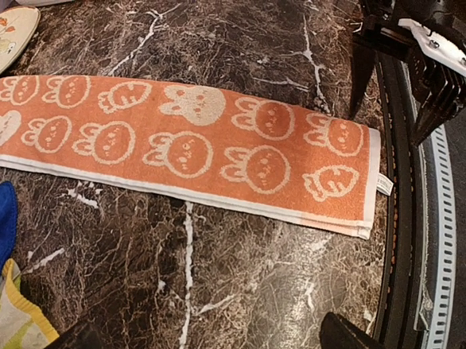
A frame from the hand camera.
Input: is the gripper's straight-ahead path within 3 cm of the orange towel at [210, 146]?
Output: yes
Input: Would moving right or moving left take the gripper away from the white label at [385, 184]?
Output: left
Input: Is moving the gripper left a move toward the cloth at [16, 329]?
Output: yes
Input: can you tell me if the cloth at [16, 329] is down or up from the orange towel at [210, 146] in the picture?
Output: down
